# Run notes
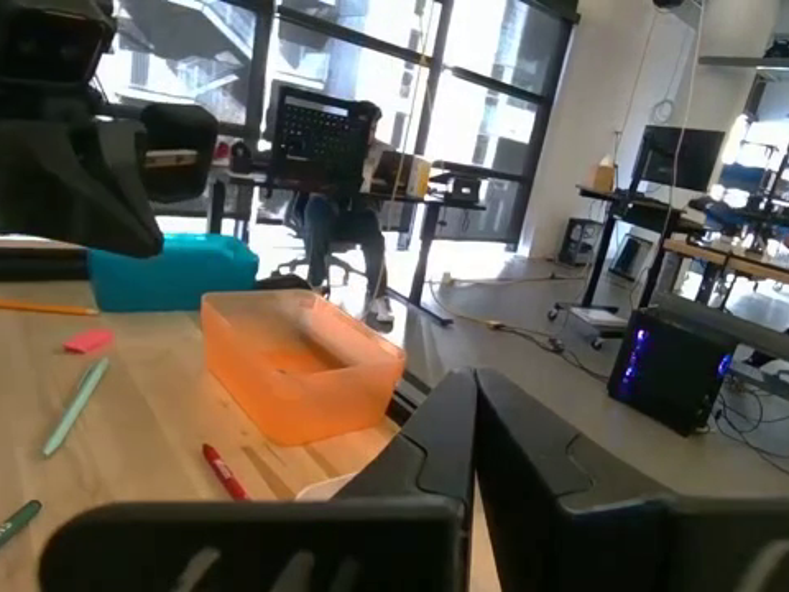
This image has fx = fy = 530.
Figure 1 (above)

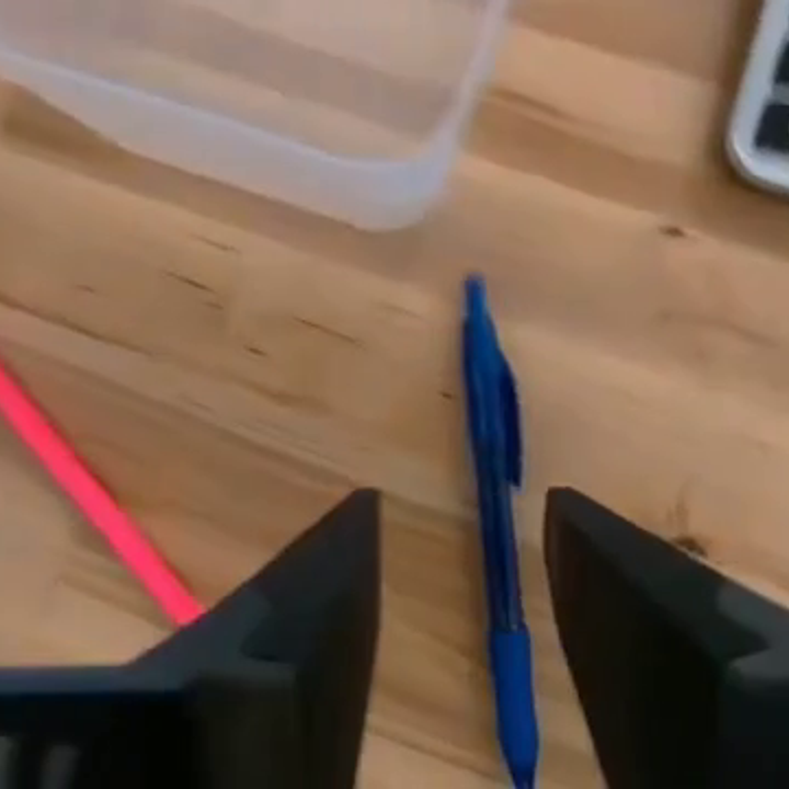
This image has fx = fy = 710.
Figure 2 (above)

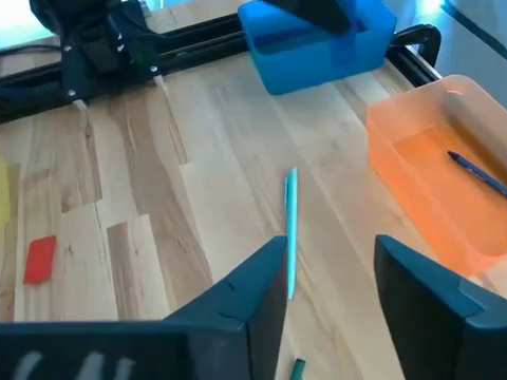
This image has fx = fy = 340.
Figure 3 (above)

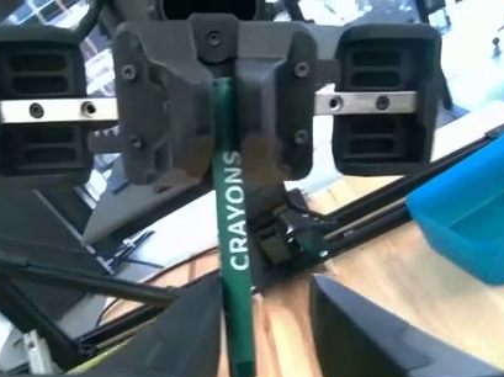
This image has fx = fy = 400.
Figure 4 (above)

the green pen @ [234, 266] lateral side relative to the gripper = left
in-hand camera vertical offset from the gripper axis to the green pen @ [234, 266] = 0.6cm up
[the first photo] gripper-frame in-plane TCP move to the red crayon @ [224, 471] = 15.6cm left; 19.2cm down
